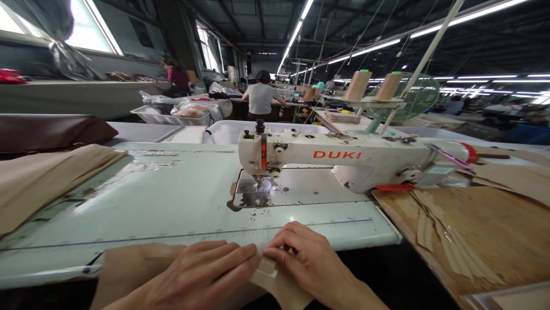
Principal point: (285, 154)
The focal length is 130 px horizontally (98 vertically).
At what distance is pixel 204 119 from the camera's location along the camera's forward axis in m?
1.32

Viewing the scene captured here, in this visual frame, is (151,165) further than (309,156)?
Yes

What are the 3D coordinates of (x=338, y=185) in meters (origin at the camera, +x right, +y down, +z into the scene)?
(0.175, 0.136, 0.435)

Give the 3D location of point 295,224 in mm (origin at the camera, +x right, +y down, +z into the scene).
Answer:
(16, 147, 210)

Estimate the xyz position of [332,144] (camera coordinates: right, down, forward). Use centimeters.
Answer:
(9.9, -2.7, 27.5)

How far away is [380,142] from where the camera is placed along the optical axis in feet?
0.97

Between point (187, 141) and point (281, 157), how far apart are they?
64.5 centimetres

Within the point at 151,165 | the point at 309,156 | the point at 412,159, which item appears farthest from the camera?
the point at 151,165

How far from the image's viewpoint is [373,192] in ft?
1.25

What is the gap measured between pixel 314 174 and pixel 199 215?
0.35 m

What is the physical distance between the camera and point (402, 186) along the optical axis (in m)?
0.37

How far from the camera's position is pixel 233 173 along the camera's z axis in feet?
1.44

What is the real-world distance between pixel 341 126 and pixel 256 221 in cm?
126.5

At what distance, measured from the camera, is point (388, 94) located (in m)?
0.47

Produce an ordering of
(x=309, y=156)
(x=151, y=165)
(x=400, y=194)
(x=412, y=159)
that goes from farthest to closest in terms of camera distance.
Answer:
1. (x=151, y=165)
2. (x=400, y=194)
3. (x=412, y=159)
4. (x=309, y=156)

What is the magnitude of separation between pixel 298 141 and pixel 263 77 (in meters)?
1.75

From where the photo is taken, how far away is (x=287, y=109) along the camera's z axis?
221.3 cm

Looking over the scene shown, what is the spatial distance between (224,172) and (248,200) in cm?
15.8

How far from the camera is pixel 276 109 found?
2.21 m

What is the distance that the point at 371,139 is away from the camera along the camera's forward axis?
30.9 centimetres

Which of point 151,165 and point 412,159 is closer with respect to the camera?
point 412,159

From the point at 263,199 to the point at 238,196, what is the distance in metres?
0.07
